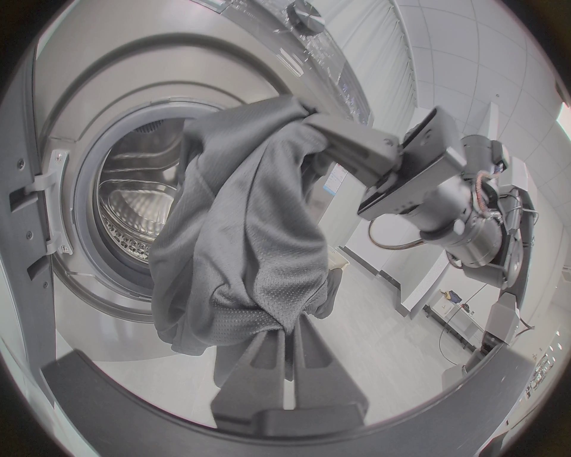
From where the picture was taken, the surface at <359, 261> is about two hundred twenty-eight centimetres away.
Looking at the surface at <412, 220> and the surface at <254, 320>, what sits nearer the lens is the surface at <254, 320>.
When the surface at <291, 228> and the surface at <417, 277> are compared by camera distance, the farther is the surface at <417, 277>.
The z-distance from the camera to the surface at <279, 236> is nine centimetres.
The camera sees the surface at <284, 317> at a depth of seven centimetres.
